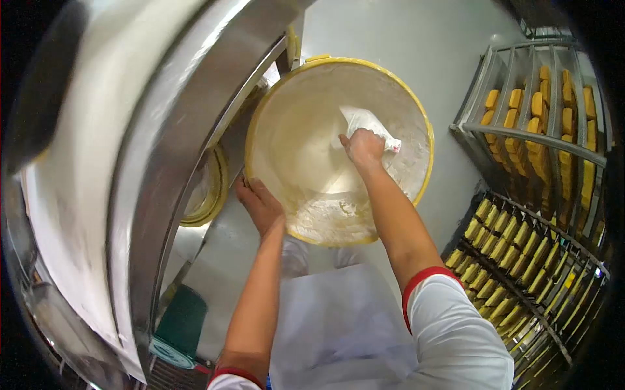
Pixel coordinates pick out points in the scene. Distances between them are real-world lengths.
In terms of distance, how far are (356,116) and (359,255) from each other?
486 mm

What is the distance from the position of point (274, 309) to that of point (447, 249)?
4.639ft

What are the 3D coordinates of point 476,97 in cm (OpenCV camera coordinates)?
(91.6, -56.2, 74.9)

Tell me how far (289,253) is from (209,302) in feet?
3.62

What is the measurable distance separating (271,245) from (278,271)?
0.06 metres

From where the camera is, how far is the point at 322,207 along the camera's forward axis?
68.9 cm

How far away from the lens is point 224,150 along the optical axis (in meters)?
0.71

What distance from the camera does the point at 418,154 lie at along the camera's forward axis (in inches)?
19.02

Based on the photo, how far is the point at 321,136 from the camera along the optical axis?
78.4 centimetres

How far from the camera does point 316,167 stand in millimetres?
818

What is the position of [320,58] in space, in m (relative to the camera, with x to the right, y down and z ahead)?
(0.014, -0.295, 0.356)

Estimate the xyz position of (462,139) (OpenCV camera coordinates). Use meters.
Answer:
(0.875, -0.338, 0.916)

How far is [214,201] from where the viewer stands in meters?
0.72

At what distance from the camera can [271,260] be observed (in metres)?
0.37

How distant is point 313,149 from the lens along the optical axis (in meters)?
0.79

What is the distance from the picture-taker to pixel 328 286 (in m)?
0.56

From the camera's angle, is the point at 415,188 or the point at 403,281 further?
the point at 415,188

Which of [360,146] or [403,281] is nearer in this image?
[403,281]

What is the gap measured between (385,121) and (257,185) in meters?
0.45

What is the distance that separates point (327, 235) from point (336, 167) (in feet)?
1.31
